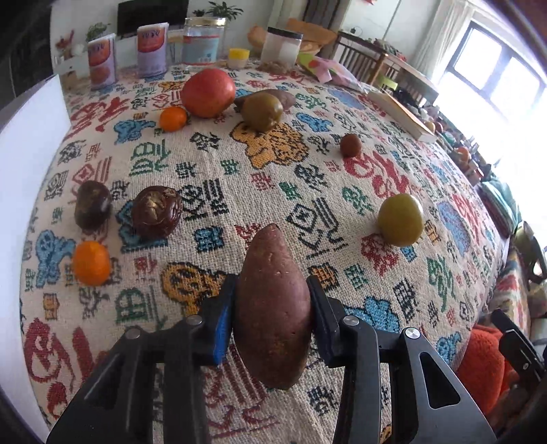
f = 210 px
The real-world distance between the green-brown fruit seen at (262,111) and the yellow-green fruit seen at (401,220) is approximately 7.3 inches.
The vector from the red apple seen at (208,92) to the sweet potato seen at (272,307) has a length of 9.0 inches.
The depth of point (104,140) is 7.3 inches.
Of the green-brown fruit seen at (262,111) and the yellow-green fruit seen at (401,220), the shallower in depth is the yellow-green fruit.
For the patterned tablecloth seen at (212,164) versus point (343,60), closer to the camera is the patterned tablecloth seen at (212,164).
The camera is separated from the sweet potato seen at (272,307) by 3.4 inches.
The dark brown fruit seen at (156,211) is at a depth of 5.2 inches.
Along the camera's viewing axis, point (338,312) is 3.4 inches out.
